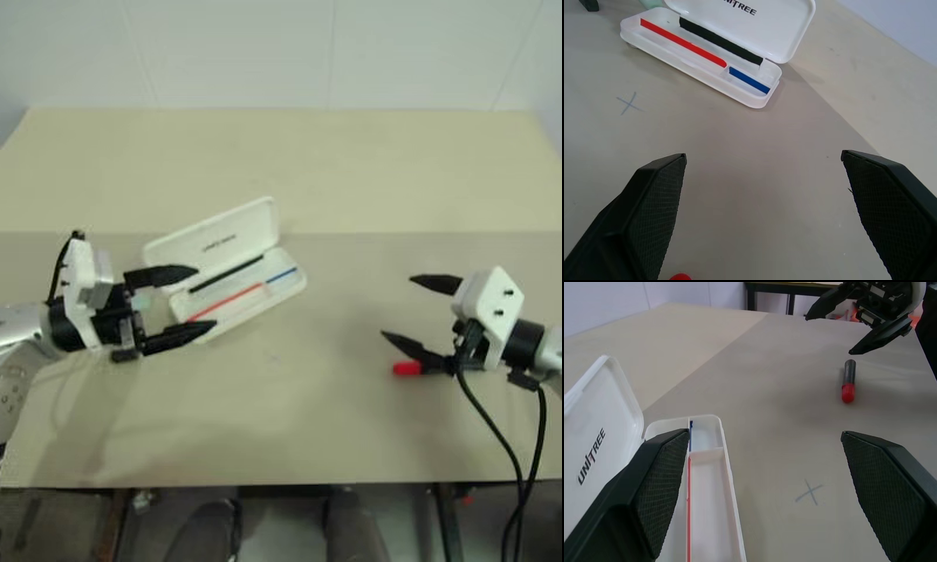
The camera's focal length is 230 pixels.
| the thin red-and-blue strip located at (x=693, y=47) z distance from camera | 274 millimetres |
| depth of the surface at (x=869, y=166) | 81 millimetres |
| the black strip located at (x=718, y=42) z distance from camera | 312 millimetres |
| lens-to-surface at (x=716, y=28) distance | 306 millimetres |
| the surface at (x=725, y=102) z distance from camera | 266 millimetres |
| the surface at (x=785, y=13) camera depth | 270 millimetres |
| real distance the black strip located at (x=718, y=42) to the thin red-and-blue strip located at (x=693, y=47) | 51 millimetres |
